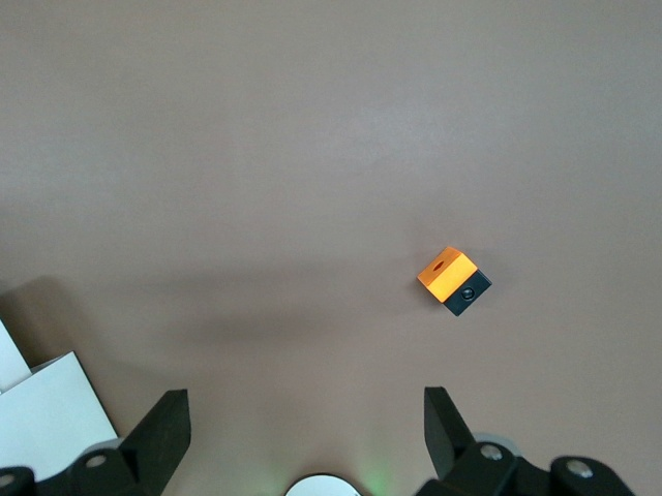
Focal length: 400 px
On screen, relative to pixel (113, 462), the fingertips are higher.
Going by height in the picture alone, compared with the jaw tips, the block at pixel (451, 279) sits higher.
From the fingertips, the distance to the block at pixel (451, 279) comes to 44.5 centimetres.
